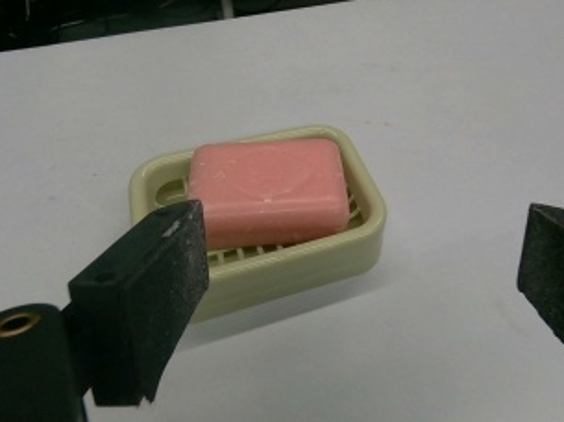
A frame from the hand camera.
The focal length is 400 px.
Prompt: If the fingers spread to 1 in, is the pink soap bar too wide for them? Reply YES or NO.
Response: YES

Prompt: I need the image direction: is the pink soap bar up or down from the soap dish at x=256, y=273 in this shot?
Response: up

